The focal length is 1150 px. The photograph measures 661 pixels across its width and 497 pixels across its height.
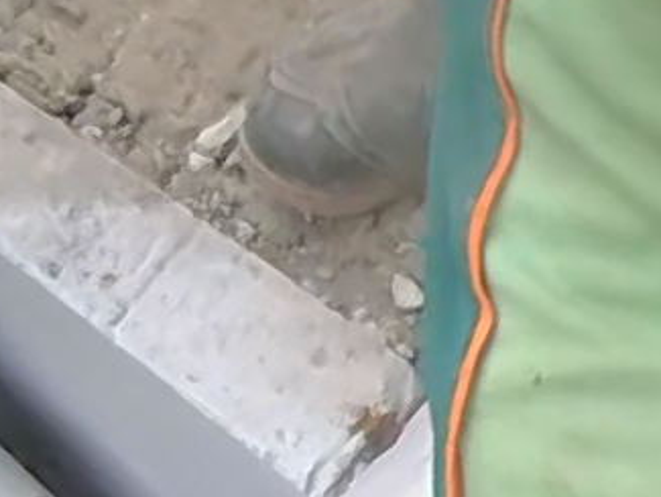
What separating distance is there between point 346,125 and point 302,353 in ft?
0.338

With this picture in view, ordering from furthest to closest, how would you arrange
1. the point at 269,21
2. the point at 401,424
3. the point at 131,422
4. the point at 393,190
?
the point at 131,422
the point at 269,21
the point at 393,190
the point at 401,424

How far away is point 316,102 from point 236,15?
0.127m

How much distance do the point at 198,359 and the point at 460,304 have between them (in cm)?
30.4

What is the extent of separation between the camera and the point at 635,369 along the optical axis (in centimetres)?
20.8

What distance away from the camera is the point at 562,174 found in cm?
21.1

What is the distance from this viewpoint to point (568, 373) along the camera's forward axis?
0.688ft

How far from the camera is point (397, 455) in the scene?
46.7cm

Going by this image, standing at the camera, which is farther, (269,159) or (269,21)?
(269,21)

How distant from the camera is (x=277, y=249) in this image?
0.545 meters

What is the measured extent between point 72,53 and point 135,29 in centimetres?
3.8

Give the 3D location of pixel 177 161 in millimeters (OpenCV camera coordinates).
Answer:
(-77, -44, 583)

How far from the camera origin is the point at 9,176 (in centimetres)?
58.0

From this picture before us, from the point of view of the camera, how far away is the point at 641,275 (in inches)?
8.24

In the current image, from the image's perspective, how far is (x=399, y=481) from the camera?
0.454 m

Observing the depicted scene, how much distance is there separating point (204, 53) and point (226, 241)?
0.117 meters

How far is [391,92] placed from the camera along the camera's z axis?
522mm

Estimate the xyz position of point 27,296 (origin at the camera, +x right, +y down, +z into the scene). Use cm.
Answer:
(-17.6, 2.8, 67.5)

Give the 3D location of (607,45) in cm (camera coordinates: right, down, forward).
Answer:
(4.7, -3.4, 19.3)

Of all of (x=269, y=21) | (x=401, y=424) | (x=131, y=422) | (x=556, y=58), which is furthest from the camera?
(x=131, y=422)

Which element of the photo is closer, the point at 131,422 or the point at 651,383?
the point at 651,383

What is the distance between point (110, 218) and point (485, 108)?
0.362 meters

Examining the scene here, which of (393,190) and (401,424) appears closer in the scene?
(401,424)
